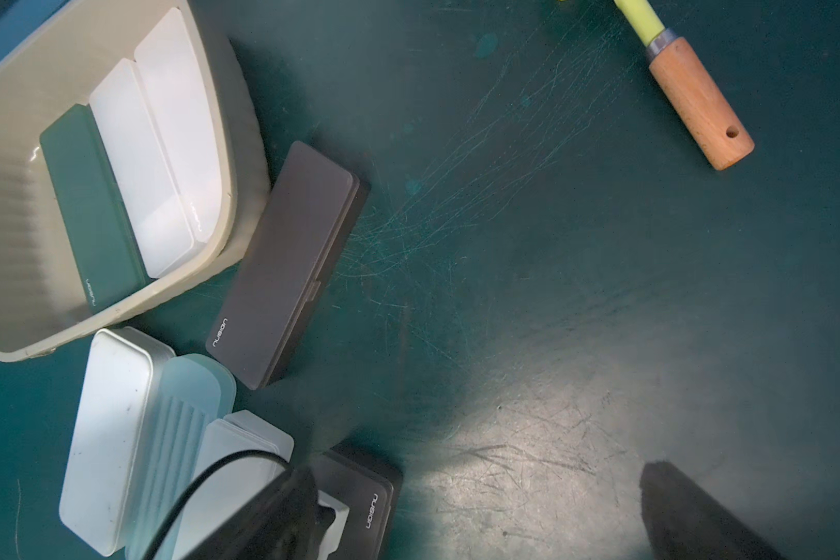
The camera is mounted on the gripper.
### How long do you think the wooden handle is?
About 8.0 cm, I think.

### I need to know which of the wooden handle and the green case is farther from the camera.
The green case is the more distant one.

